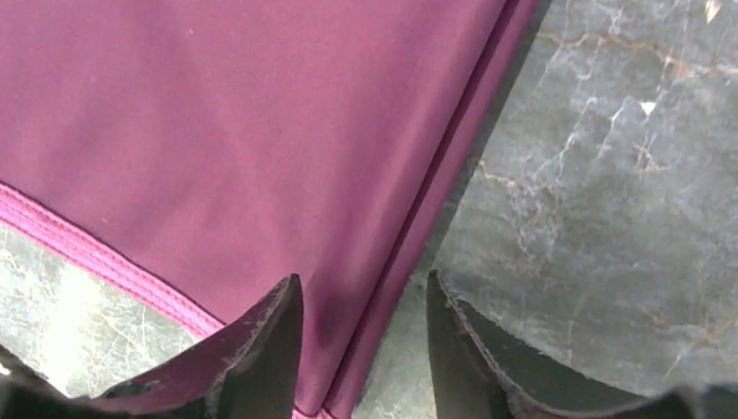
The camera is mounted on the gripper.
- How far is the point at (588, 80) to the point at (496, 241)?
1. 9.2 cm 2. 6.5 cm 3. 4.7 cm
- 3
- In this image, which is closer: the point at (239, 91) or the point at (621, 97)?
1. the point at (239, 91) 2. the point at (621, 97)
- 2
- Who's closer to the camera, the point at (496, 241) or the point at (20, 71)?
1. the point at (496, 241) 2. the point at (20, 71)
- 1
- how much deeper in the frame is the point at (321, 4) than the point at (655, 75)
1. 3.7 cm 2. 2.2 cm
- 2
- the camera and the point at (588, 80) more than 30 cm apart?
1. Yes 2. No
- 2
